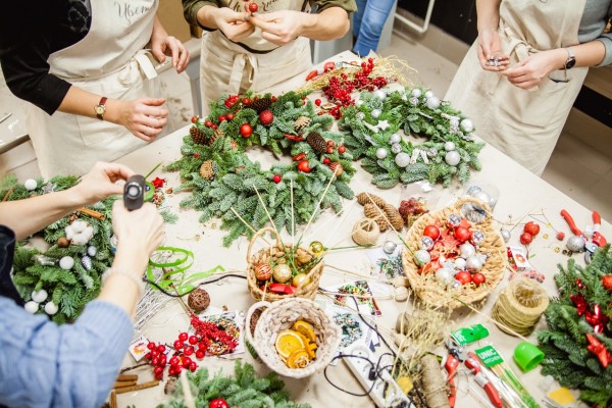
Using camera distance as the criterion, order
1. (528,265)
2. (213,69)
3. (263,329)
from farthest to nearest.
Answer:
(213,69), (528,265), (263,329)

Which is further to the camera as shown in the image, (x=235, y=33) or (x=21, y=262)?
(x=235, y=33)

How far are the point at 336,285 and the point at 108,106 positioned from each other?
0.92 meters

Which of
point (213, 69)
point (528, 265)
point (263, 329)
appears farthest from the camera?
point (213, 69)

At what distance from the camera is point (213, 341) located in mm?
1222

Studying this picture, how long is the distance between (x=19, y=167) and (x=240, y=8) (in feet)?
6.11

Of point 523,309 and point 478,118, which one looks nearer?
point 523,309

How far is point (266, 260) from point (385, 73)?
3.70 ft

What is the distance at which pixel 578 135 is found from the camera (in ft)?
10.7

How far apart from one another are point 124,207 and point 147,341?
1.25 ft

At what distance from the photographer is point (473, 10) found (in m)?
3.45

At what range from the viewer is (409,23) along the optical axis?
3.80 metres

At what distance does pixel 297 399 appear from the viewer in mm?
1142

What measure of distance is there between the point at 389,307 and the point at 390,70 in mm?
1133

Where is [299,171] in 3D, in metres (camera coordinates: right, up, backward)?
(-0.02, 0.11, -1.55)

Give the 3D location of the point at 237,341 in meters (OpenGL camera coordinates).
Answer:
(-0.18, -0.36, -1.22)

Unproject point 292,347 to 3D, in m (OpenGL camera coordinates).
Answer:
(-0.03, -0.36, -1.17)

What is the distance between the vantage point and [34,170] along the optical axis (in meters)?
2.80

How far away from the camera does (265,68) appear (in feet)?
6.39

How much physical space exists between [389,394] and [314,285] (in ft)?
1.04

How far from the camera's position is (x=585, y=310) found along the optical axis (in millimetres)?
1223

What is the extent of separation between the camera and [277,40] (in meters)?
1.63

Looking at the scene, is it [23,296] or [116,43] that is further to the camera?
[116,43]
